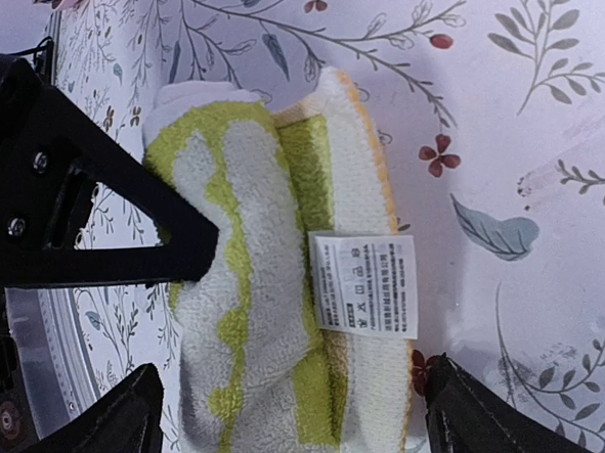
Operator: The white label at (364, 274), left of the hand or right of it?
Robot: Right.
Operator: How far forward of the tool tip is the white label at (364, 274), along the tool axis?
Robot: 1.5 centimetres.
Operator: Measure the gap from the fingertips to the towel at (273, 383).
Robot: 0.7 centimetres.
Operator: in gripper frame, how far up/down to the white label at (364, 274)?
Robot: 2.9 centimetres up.
